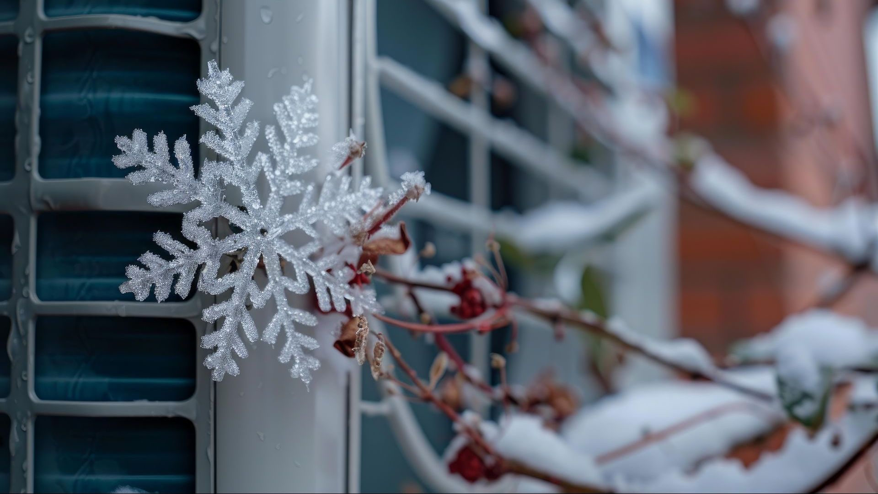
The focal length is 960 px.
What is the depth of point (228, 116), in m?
0.25
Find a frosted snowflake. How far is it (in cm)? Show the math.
Pixel: (253, 225)
Opposite edges: (208, 64), (306, 381)
Span in pixels = sqrt((306 - 208)^2 + (381 - 64)^2) = 332 px
Actual span: about 8.7 cm
Distance = focal length * actual span / span in pixels = 960 * 8.7 / 332 = 25.2 cm
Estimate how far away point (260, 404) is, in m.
0.28
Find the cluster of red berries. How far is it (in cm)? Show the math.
Pixel: (473, 466)
Opposite edges: (452, 460), (501, 475)
Span in pixels = sqrt((501 - 452)^2 + (475 - 460)^2) = 51 px
Actual span: about 1.7 cm
Distance = focal length * actual span / span in pixels = 960 * 1.7 / 51 = 32.0 cm
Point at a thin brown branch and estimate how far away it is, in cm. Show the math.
Pixel: (631, 346)
Opposite edges: (507, 296), (771, 402)
Span in pixels = sqrt((771 - 507)^2 + (402 - 296)^2) = 284 px
Actual span: about 10.5 cm
Distance = focal length * actual span / span in pixels = 960 * 10.5 / 284 = 35.5 cm
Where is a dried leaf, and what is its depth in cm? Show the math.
Pixel: (385, 246)
Opposite edges: (360, 258), (408, 236)
Span in pixels = sqrt((408 - 360)^2 + (258 - 236)^2) = 53 px
Actual span: about 1.5 cm
Distance = focal length * actual span / span in pixels = 960 * 1.5 / 53 = 27.2 cm
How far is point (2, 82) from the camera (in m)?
0.28
